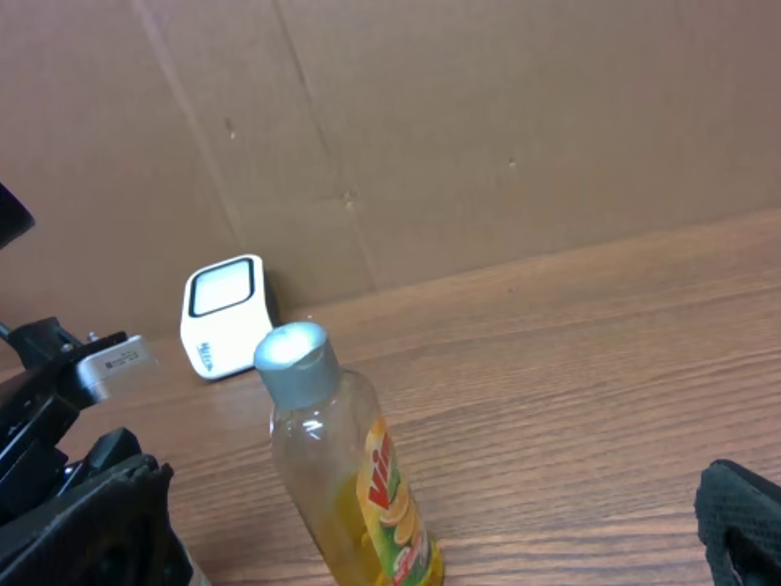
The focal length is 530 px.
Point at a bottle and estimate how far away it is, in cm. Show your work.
Position in the image: (347, 487)
Opposite edges: (285, 485), (390, 443)
Span in pixels = √((390 − 285)² + (485 − 443)²) = 113 px
True span ≈ 4.8 cm
Depth = focal length × true span ÷ span in pixels = 530 × 4.8 ÷ 113 = 22.5 cm
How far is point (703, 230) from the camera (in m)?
0.58
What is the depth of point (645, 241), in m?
0.59
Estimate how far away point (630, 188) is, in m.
0.58
